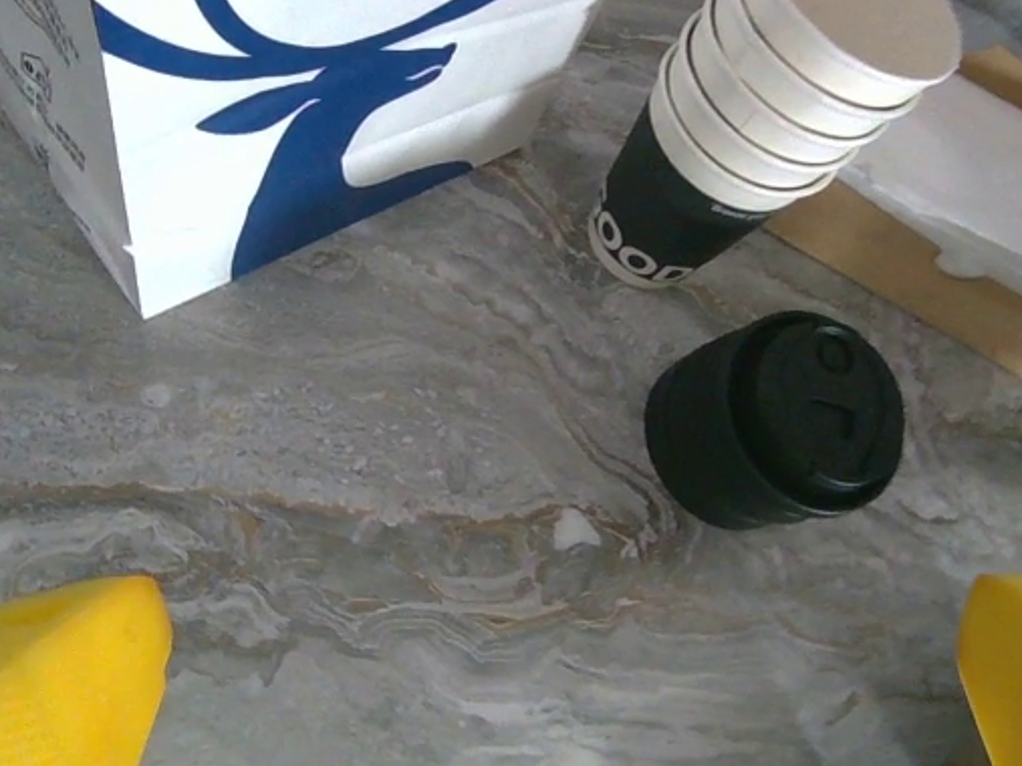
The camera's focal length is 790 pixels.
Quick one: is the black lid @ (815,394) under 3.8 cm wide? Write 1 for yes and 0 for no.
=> 0
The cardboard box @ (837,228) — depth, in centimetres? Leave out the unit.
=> 44.5
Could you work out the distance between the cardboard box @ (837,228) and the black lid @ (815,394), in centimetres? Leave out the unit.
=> 15.5
